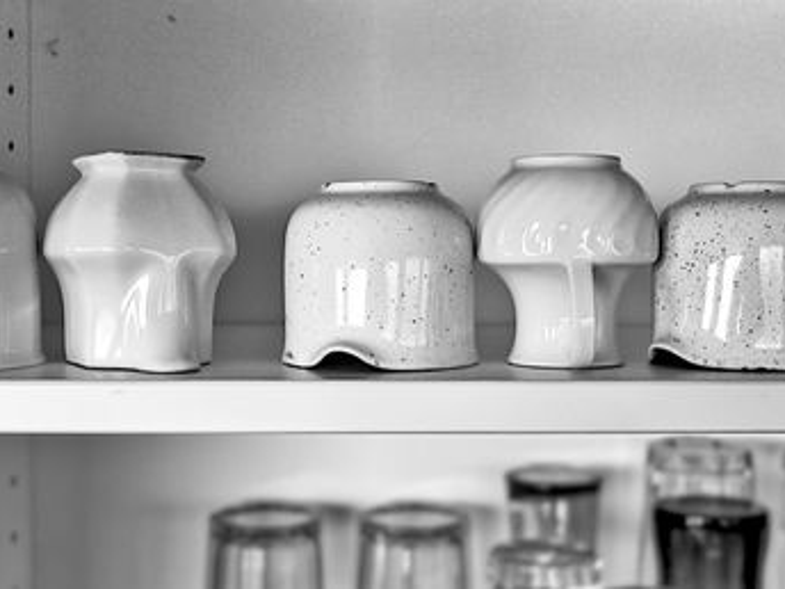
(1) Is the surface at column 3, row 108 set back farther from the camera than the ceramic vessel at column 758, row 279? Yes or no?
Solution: Yes
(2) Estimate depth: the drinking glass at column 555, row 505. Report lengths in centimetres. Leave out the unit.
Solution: 113.9
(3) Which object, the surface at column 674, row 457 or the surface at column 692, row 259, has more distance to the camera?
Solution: surface at column 674, row 457
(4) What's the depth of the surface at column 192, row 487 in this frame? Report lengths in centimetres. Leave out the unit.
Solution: 114.4
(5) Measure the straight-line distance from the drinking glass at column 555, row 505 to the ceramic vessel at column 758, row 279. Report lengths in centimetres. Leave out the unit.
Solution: 25.8
